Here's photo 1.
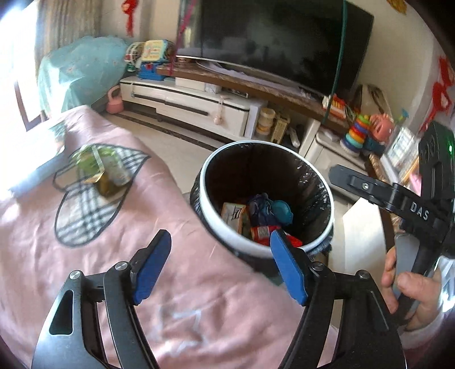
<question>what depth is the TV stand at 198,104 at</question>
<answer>approx. 101.3 centimeters</answer>
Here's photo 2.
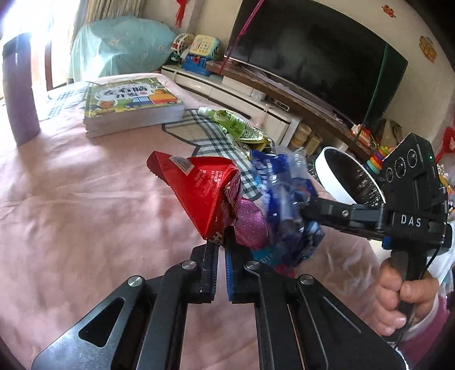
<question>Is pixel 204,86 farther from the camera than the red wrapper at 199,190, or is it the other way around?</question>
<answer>pixel 204,86</answer>
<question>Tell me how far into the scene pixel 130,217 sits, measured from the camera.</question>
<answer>approx. 14.3 centimeters</answer>
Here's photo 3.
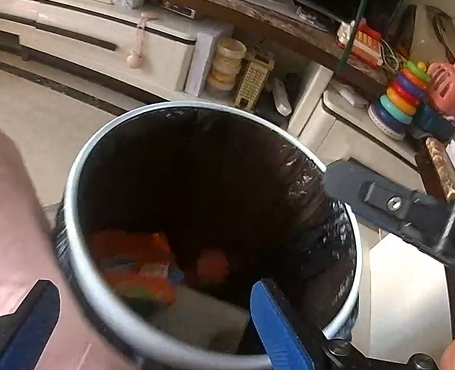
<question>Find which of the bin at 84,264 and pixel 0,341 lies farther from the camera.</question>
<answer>the bin at 84,264</answer>
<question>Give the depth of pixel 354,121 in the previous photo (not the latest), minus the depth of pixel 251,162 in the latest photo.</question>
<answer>57.3 centimeters</answer>
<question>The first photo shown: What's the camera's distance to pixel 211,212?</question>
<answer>approx. 19.2 centimeters</answer>
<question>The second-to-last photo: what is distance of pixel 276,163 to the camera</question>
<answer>approx. 13.5 centimeters</answer>
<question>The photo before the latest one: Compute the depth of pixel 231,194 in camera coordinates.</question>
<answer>approx. 10.7 centimeters</answer>
